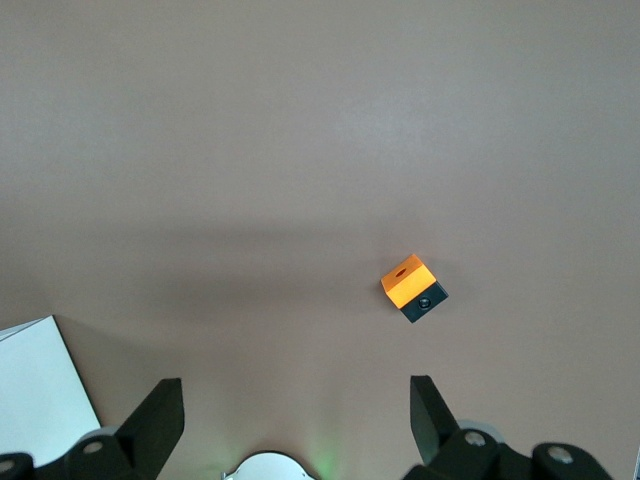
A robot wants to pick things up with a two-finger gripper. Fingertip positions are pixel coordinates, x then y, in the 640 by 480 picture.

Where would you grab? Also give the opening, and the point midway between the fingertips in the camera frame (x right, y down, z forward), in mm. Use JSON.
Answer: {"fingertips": [[391, 305], [436, 270]], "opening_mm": 90, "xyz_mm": [144, 74, 613]}

